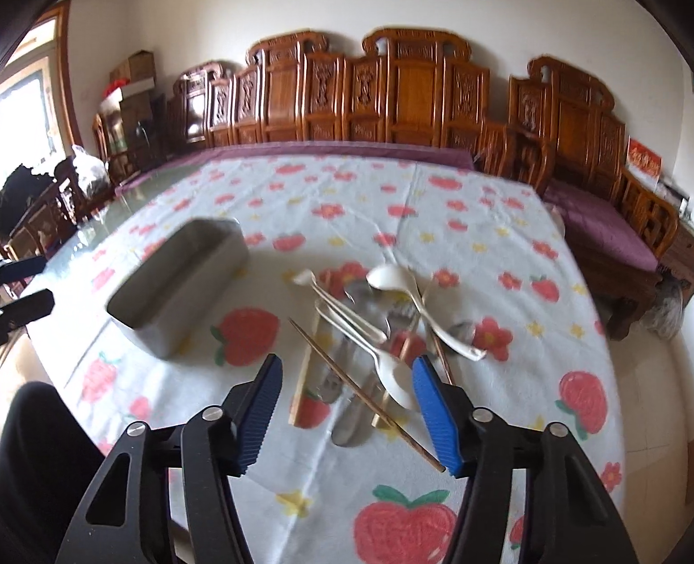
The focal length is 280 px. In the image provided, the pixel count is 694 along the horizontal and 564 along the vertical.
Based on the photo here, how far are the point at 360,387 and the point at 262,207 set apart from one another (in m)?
0.399

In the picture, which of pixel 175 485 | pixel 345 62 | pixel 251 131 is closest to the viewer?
pixel 175 485

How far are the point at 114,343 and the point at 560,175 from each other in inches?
64.39

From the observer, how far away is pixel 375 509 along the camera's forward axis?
0.497 ft

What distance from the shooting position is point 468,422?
0.069 m

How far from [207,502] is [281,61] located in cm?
169.0

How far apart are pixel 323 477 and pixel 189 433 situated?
159 millimetres

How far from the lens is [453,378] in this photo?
232 mm

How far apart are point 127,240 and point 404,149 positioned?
1097 mm

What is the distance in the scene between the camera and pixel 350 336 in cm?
27.2

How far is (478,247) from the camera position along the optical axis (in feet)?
1.243

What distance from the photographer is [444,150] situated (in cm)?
109.4

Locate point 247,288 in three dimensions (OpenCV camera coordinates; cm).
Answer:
(-12.7, 0.7, 33.5)

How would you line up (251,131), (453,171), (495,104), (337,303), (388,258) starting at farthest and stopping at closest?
(251,131), (495,104), (453,171), (388,258), (337,303)

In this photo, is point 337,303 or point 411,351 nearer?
point 411,351

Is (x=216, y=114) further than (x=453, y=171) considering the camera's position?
Yes

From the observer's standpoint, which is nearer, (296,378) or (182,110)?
(296,378)

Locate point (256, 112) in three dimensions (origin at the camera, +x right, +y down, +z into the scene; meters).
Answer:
(-0.516, -0.981, 1.305)

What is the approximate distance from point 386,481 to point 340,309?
184 mm

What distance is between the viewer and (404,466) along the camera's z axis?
176 mm

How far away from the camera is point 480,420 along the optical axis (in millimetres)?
68

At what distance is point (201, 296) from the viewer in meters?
0.292

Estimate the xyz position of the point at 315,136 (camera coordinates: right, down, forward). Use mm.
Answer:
(-165, -765, 1291)
